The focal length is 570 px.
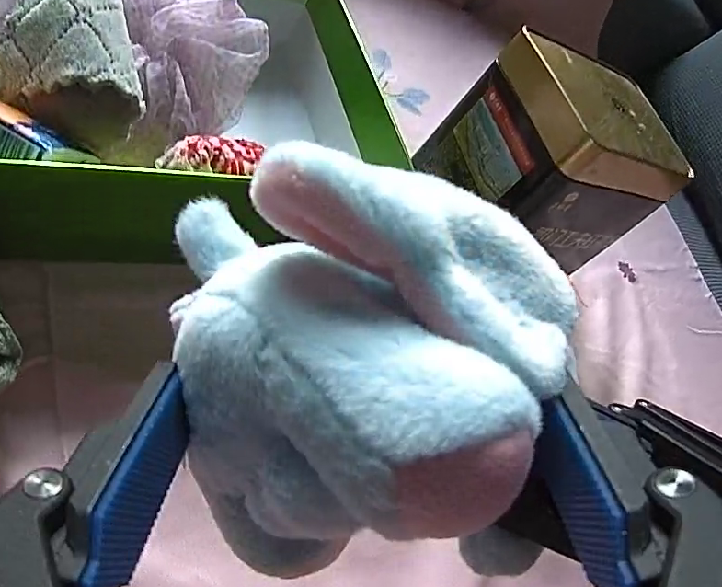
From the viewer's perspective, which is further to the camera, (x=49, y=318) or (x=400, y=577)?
(x=400, y=577)

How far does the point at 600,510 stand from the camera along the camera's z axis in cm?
7.5

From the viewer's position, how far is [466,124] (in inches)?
12.59

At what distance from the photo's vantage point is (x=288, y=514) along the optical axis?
99 mm

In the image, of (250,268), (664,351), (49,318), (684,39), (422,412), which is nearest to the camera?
(422,412)

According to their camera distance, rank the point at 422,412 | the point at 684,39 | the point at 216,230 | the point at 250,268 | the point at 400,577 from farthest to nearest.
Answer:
the point at 684,39, the point at 400,577, the point at 216,230, the point at 250,268, the point at 422,412

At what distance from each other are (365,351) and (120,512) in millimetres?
47

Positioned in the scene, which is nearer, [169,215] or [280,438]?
[280,438]

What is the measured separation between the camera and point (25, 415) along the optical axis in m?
0.197

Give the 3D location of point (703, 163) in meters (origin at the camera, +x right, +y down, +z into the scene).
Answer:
(0.555, -0.196, 0.774)

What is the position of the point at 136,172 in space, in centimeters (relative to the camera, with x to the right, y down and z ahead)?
(-8.6, -4.4, 19.9)

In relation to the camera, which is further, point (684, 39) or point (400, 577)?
point (684, 39)

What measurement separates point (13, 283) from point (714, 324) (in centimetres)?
70.4

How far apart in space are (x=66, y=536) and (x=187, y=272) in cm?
21.2

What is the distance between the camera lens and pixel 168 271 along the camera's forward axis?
0.871 feet

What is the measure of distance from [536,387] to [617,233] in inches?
11.68

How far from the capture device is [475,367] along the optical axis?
8.8 centimetres

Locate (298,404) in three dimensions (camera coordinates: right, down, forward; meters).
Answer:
(-0.010, 0.018, 0.091)

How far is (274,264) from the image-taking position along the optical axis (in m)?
0.109

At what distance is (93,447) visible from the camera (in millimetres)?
85

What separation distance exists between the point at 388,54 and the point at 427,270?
42.9 cm

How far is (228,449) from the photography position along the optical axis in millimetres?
106

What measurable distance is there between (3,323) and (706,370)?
61.0cm
